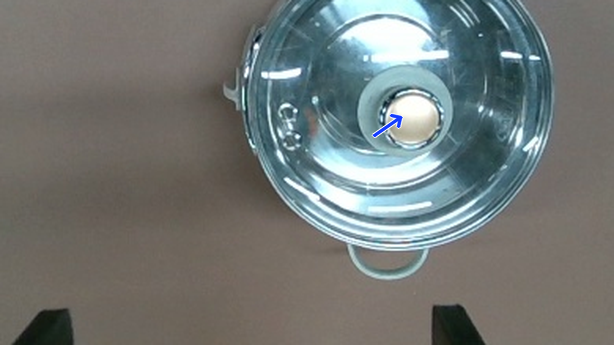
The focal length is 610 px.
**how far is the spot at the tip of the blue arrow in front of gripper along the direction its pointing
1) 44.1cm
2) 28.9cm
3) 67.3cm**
2

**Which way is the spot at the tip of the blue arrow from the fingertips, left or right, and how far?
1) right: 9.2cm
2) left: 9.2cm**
1

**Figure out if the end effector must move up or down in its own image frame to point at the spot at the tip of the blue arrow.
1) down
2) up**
2

